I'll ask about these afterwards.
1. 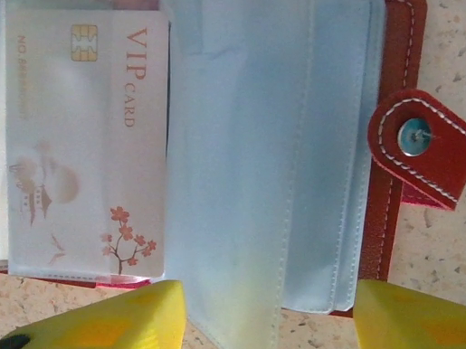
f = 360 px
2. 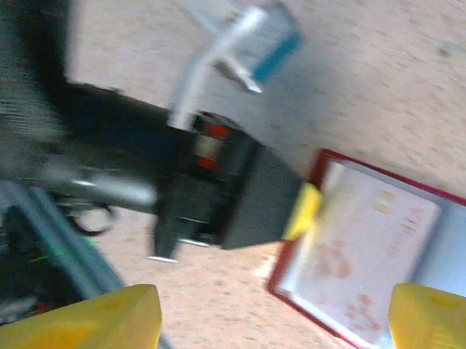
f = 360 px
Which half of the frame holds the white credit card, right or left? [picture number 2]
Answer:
right
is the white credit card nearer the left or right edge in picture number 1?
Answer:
left
